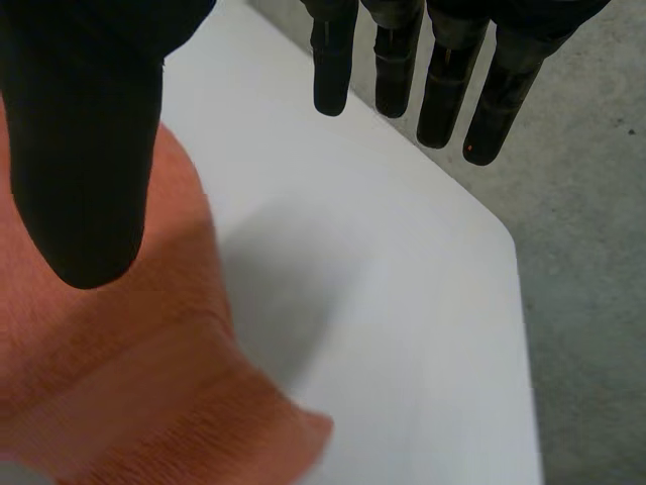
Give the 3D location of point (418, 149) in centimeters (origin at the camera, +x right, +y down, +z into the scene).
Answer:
(15.9, -14.5, 64.1)

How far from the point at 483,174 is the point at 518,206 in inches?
3.07

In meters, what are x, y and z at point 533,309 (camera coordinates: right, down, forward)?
(0.387, 0.128, 0.715)

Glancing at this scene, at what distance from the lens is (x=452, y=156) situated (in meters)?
0.64

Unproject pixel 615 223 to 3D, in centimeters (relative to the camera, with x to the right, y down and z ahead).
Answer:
(45.4, -2.4, 60.4)

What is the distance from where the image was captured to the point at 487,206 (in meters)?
0.66

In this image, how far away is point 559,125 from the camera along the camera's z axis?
0.57 m

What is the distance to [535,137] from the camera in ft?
1.93

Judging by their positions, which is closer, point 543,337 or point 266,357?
point 266,357

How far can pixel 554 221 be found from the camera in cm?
63.3

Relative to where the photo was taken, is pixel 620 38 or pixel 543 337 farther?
pixel 543 337

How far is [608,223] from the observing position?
1.993 feet

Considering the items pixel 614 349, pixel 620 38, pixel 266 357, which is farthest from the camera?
pixel 614 349

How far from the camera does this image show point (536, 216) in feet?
2.10

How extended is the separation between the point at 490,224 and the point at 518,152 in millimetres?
119

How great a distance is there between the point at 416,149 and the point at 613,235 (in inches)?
13.13

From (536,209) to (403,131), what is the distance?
0.811ft

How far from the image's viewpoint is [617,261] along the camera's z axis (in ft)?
2.06

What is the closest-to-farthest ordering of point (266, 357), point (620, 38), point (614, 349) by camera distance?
point (266, 357) → point (620, 38) → point (614, 349)

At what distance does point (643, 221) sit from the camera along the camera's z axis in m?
0.59

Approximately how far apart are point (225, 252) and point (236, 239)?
16mm

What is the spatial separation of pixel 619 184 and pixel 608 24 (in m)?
0.22

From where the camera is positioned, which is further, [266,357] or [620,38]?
[620,38]
